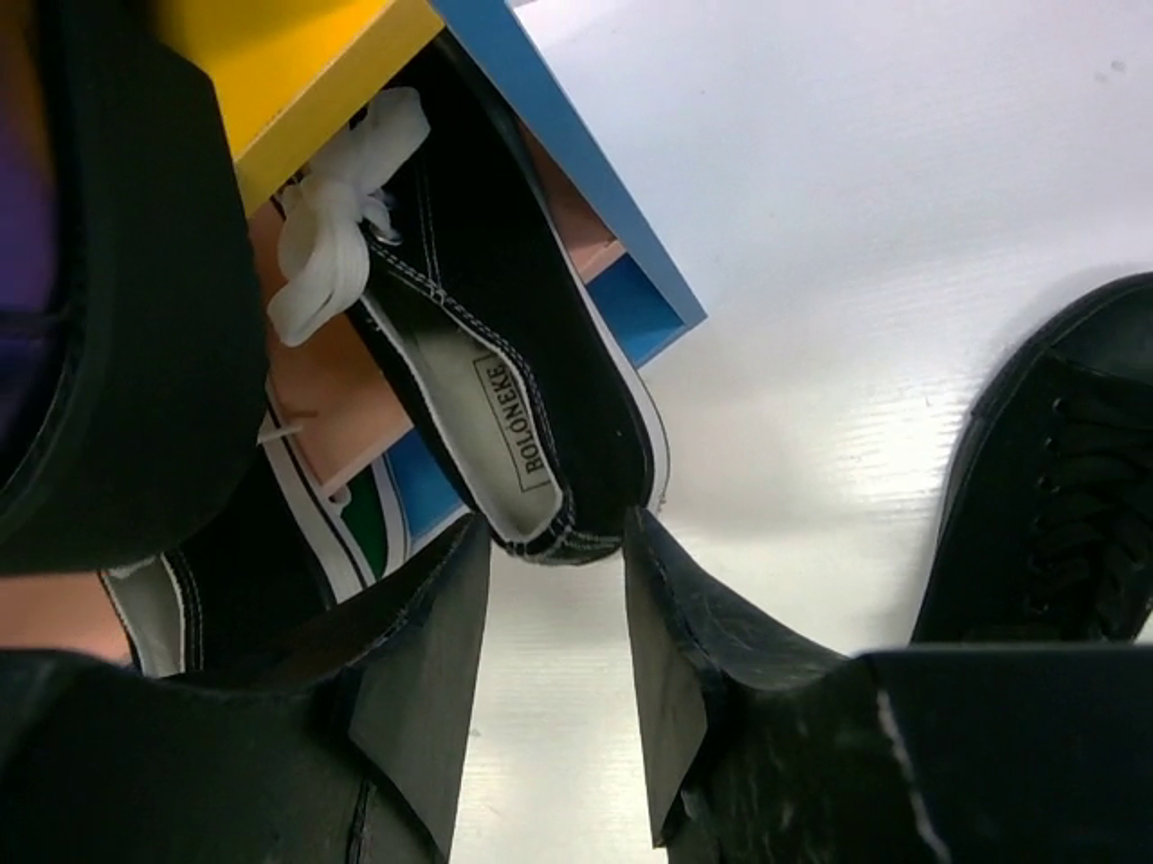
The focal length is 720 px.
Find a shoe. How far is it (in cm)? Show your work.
Pixel: (478, 319)
Opposite edges: (405, 162), (597, 556)
Size in the image = sqrt((597 - 405)^2 + (556 - 162)^2) = 438 px
Real size ≈ 11.4 cm
Depth = focal length * real size / size in the image = 720 * 11.4 / 438 = 18.7 cm
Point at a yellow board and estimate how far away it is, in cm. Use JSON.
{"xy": [294, 67], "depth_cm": 12.5}
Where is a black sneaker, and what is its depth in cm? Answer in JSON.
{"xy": [1047, 531], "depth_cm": 27.3}
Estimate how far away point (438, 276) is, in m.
0.183
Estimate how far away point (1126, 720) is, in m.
0.032
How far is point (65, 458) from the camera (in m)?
0.088
